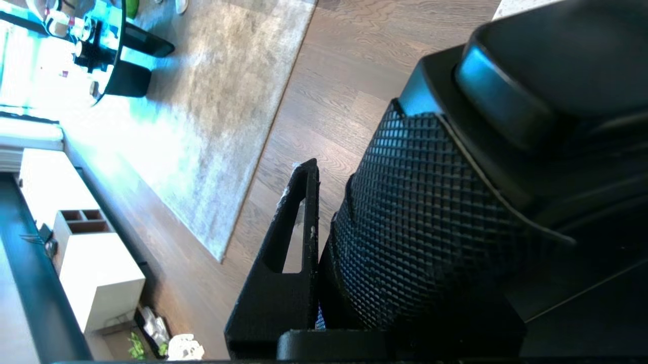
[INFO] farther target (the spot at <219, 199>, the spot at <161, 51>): The spot at <161, 51>
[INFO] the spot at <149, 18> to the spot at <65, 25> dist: 1.9 ft
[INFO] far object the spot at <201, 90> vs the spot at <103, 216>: The spot at <103, 216>
